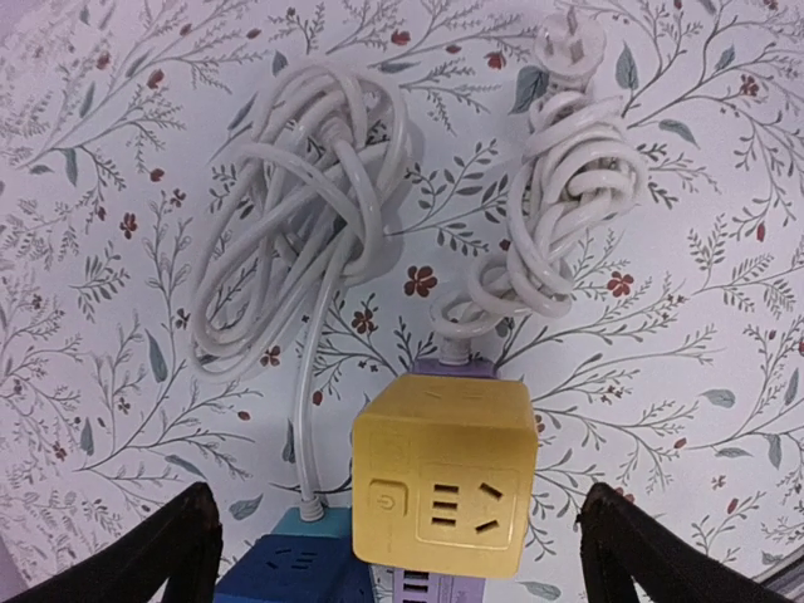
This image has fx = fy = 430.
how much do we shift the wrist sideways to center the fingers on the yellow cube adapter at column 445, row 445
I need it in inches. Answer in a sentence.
The lateral shift required before the jaws line up with the yellow cube adapter at column 445, row 445 is 0.6in to the right.
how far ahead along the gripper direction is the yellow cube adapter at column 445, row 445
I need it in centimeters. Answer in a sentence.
Along the gripper's pointing direction, the yellow cube adapter at column 445, row 445 lies ahead of the fingertips by 3.3cm.
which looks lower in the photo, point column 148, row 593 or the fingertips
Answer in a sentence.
Point column 148, row 593 is lower in the photo.
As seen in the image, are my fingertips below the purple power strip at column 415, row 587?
No.
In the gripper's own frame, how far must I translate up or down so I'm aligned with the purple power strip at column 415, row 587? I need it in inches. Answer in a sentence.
For the arm to point straight at the purple power strip at column 415, row 587, its up/down shift in the gripper's own frame is 5.5in down.
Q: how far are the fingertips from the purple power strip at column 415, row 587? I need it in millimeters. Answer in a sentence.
The distance separating the purple power strip at column 415, row 587 from the fingertips is 147mm.
